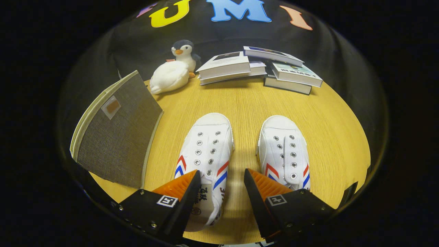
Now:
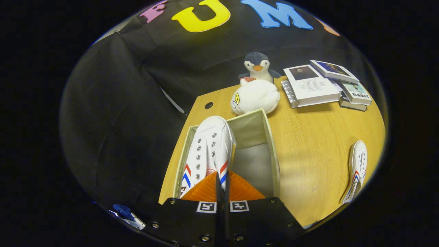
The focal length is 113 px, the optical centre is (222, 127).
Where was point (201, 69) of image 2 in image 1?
[150, 57]
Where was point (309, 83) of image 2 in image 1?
[221, 60]
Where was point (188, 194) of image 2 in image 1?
on the gripper
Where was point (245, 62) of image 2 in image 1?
[172, 48]
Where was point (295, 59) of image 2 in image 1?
[236, 49]
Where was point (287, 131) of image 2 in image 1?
[181, 104]
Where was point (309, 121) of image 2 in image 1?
[210, 95]
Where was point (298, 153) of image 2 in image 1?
[181, 124]
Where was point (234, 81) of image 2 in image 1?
hidden
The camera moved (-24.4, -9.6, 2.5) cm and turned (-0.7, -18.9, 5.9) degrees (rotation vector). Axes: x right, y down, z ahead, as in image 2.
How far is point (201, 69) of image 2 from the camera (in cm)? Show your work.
Same point in image 1: (150, 57)
Lens distortion: too large to triangulate
Estimated depth ≈ 65.1 cm
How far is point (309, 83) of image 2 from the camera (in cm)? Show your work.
Same point in image 1: (221, 60)
Lens distortion: too large to triangulate
Estimated depth ≈ 29.7 cm
